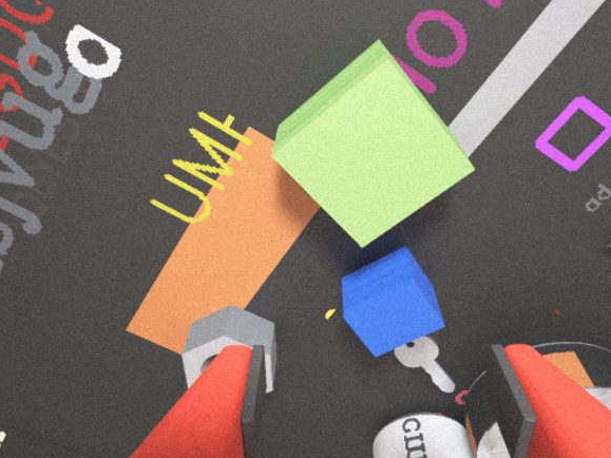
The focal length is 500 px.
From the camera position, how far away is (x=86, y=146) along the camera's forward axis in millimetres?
190

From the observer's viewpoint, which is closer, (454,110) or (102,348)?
(454,110)

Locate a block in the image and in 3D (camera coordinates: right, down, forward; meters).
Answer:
[390, 302], at (0.033, 0.028, 0.192)

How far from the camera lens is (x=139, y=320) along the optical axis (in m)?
0.236

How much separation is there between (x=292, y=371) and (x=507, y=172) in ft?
0.459

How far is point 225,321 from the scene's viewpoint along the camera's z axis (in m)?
0.220

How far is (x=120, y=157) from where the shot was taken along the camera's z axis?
0.192m

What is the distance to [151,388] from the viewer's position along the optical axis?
26.1 cm

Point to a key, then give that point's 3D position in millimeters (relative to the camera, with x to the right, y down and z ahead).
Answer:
(425, 359), at (58, 62, 238)

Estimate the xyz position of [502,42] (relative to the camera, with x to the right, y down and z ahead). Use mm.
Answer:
(67, -63, 164)

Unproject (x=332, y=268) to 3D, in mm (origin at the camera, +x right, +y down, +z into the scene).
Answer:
(12, 17, 216)

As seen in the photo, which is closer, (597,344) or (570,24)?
(570,24)

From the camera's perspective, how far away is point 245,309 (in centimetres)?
23.0

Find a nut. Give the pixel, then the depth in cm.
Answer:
(226,332), 21.4 cm

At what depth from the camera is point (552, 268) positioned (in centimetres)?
21.2

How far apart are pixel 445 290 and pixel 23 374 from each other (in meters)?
0.214

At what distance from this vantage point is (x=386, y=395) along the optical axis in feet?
0.845

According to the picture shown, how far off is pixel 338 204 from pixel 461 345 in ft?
0.377
